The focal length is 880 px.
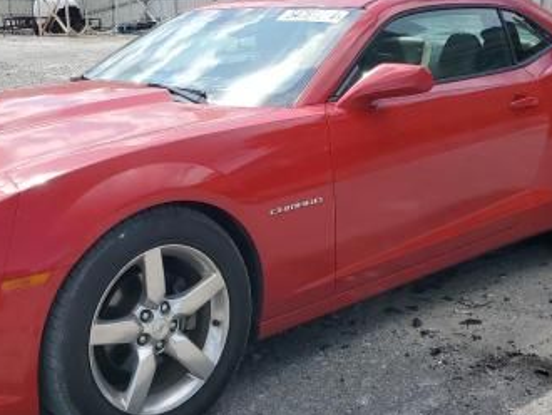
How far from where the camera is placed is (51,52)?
23224 mm

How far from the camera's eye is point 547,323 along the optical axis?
4.05 meters

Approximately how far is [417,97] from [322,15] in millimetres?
564

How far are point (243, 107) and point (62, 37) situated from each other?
33091 millimetres

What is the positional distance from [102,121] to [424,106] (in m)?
1.40

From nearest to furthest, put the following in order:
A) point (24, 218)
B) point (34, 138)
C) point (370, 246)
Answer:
point (24, 218)
point (34, 138)
point (370, 246)

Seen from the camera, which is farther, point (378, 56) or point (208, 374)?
point (378, 56)

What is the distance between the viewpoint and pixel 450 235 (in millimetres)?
4006

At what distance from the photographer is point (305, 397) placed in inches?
131

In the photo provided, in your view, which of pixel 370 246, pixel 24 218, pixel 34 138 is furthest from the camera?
pixel 370 246

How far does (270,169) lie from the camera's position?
3204 mm

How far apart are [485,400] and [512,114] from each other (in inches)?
58.8

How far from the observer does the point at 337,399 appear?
131 inches

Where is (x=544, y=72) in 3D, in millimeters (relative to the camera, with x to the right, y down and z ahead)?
(1328, -670, 4437)

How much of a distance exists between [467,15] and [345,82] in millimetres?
1066

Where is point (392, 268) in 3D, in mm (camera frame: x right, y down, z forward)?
(491, 258, 3779)

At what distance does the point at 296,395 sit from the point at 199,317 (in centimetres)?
53

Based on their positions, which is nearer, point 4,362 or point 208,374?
point 4,362

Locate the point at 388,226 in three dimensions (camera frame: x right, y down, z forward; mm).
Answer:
(466, 79, 3682)

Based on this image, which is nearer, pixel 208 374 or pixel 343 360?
pixel 208 374

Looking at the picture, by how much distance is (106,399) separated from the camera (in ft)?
9.19

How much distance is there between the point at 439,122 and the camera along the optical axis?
151 inches

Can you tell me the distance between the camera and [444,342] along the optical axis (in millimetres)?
3832
